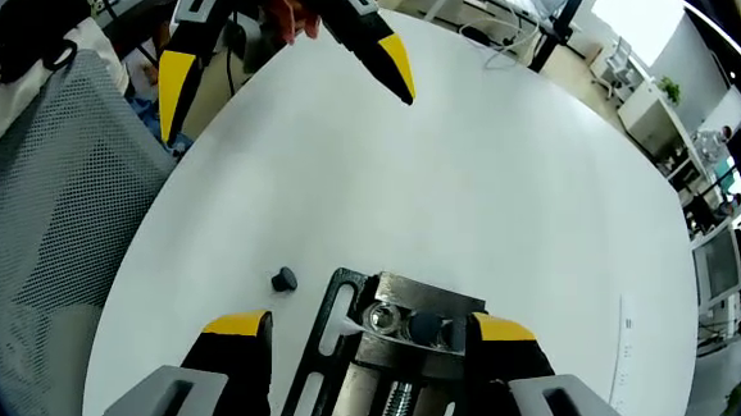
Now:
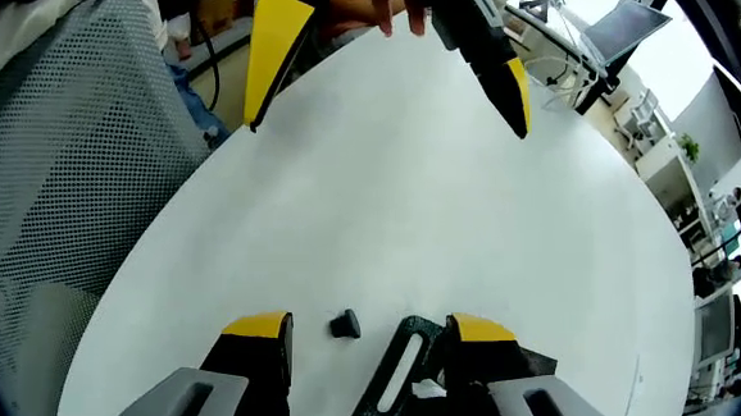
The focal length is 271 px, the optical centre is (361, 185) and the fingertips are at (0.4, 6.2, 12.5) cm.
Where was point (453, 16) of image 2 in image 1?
[332, 14]
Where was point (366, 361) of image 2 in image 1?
[306, 311]
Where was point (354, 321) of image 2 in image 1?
[288, 276]
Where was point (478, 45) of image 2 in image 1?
[356, 33]
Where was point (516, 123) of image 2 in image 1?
[401, 93]
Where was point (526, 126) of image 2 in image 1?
[410, 93]
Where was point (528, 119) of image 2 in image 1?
[413, 87]
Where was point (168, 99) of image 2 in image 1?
[138, 130]
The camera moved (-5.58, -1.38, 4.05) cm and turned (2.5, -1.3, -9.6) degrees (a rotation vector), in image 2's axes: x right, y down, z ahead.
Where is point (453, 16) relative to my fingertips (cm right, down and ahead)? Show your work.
In image 1: (332, 14)
Lens distortion: too large to triangulate
Depth by eye: about 13.6 cm
Right of the camera: about 5.6 cm
Down from the camera: about -10.5 cm
From the fingertips = (right, down, depth) - fingertips = (5.6, -10.5, 13.6) - (0.4, 6.2, 12.5) = (5.2, -16.7, 1.1) cm
Would closing now pinch that exact spot? no
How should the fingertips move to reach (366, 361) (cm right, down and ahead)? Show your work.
In image 1: (306, 311)
Lens distortion: too large to triangulate
Depth by eye: about 14.1 cm
Right of the camera: about 0.3 cm
Down from the camera: about 10.8 cm
From the fingertips = (right, down, depth) - fingertips = (0.3, 10.8, 14.1) - (0.4, 6.2, 12.5) = (-0.1, 4.6, 1.6) cm
Would closing now pinch that exact spot? no
